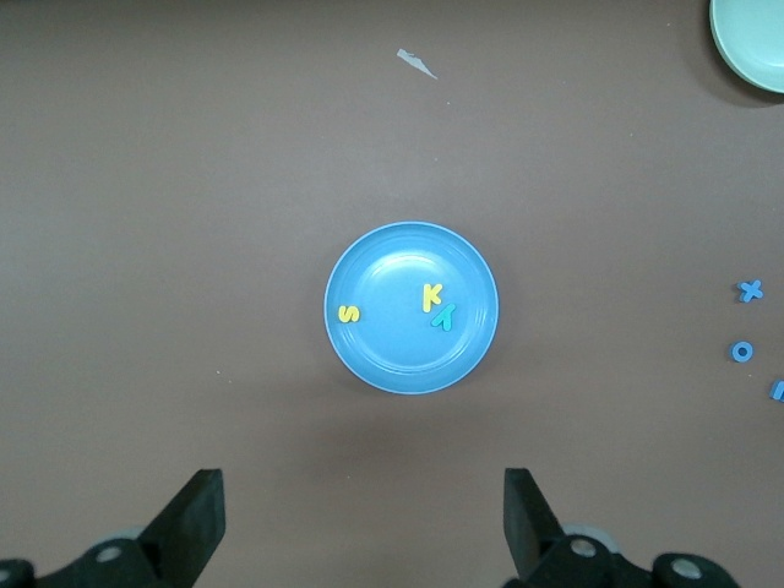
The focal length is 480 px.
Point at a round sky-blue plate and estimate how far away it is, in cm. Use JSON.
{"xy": [392, 263], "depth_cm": 55.2}
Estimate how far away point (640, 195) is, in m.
0.558
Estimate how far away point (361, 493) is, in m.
0.579
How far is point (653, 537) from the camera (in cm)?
58.9
